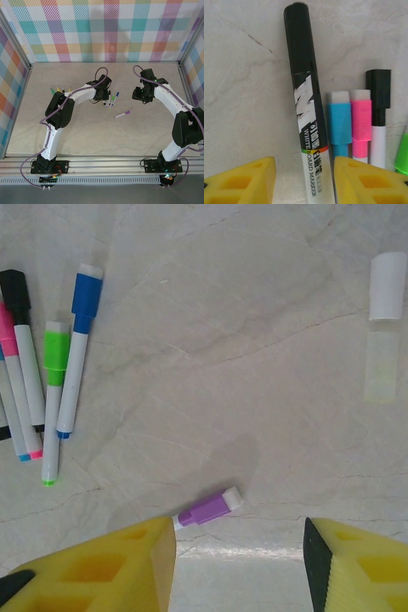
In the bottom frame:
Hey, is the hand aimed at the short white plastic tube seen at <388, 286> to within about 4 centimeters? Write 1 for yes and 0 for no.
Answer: 0
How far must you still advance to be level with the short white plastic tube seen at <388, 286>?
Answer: Approx. 11.2 centimeters.
